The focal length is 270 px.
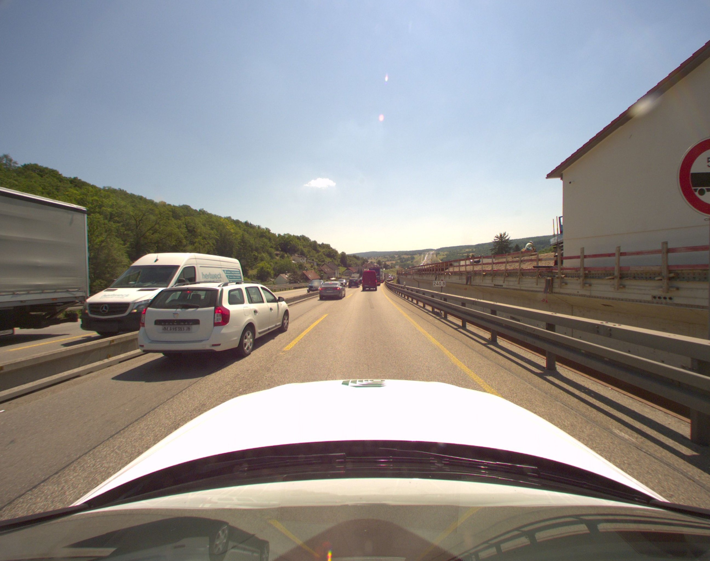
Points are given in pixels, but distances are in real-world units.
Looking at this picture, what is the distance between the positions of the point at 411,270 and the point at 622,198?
5291 centimetres

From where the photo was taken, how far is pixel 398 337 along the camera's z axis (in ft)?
23.2

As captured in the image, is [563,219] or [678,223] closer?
[678,223]

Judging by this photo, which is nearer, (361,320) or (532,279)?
(361,320)

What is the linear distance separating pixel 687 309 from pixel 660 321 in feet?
6.71

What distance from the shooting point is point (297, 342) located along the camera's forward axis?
6428 mm

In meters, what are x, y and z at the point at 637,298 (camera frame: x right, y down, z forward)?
(9.76, 0.69, 9.35)

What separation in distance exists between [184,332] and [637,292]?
44.6 ft

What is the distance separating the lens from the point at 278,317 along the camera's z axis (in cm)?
745

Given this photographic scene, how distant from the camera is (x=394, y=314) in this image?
453 inches

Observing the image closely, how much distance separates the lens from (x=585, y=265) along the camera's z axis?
12.1m

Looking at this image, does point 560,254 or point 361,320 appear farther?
point 560,254

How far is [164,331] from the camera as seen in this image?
4261 mm

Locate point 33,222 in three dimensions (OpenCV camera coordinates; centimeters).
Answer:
(-869, -148, 706)

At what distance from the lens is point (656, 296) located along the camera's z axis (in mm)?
8813

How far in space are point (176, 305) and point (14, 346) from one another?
615 centimetres

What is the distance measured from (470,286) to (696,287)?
644 inches

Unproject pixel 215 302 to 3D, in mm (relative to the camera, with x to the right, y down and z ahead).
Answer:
(-2528, 407, 4639)

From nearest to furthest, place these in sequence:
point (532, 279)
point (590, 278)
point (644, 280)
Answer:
1. point (644, 280)
2. point (590, 278)
3. point (532, 279)

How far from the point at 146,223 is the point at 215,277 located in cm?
7940

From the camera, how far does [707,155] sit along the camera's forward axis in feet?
8.25

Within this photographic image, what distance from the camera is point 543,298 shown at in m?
13.6

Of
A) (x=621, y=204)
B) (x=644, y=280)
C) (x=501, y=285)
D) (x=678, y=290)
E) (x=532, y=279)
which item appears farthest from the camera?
(x=501, y=285)
